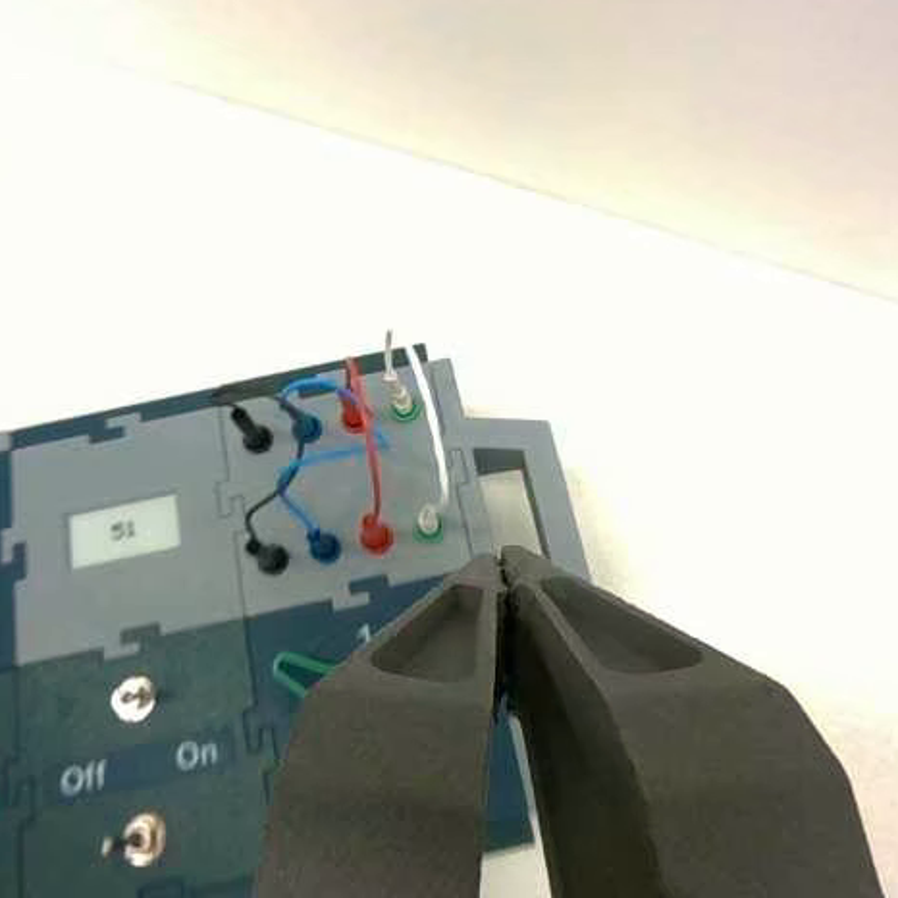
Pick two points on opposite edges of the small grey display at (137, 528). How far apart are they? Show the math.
True size ≈ 5.0 cm
Edges: (69, 543), (179, 519)
Apparent size = √((179 − 69)² + (543 − 519)²) = 113 px
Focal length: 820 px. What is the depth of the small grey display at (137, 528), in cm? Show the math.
Distance from the camera = focal length × true size ÷ apparent size = 820 × 5.0 ÷ 113 = 36.3 cm
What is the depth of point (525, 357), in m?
0.474
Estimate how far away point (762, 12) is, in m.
0.351
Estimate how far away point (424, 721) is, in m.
0.078
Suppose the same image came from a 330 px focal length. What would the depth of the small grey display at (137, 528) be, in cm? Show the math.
Distance from the camera = focal length × true size ÷ apparent size = 330 × 5.0 ÷ 113 = 14.6 cm
